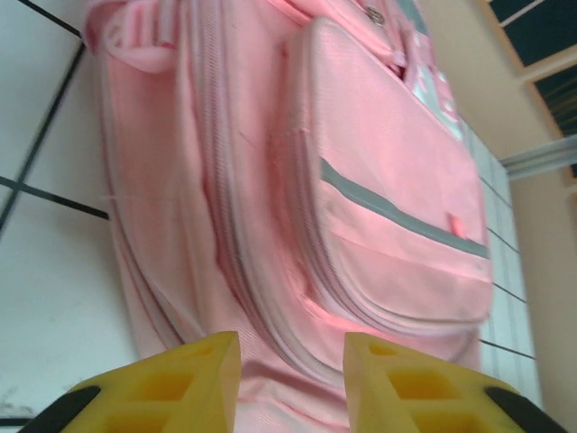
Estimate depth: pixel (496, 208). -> 26.9 inches
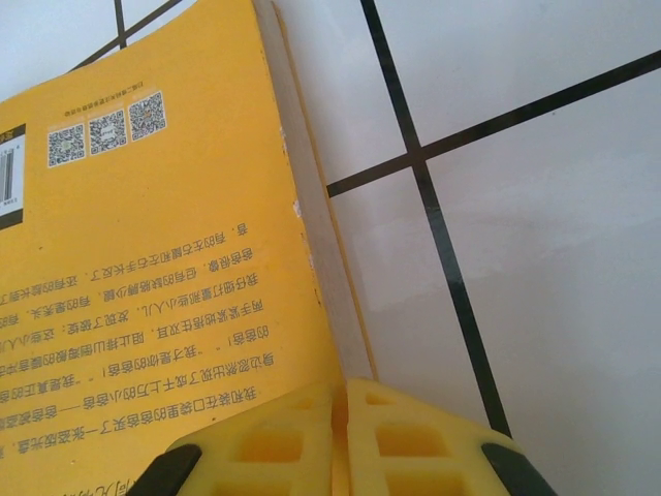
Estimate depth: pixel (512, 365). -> 3.7 inches
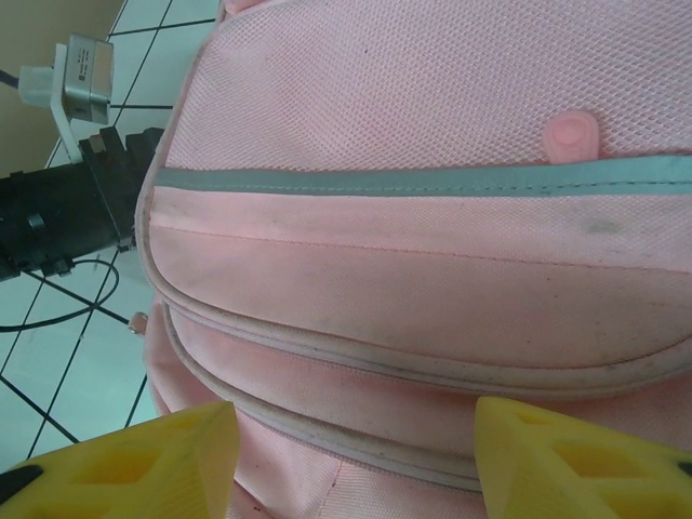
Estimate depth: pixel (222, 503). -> 3.3 inches
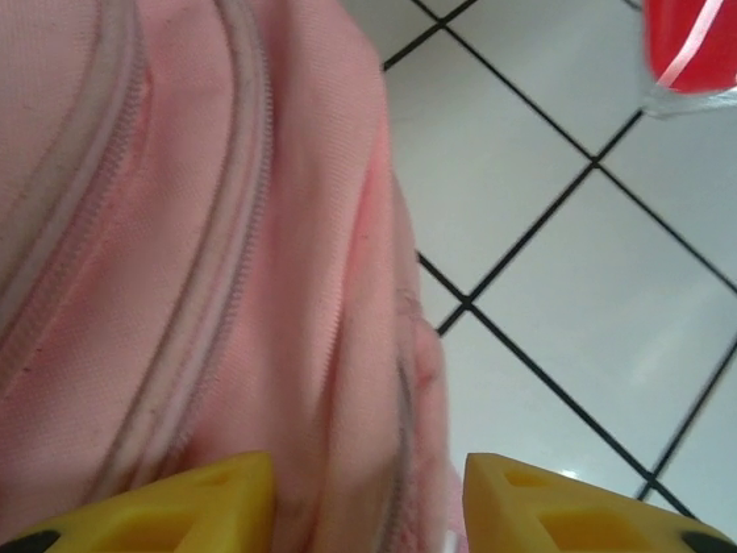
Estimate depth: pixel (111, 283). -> 3.5 inches
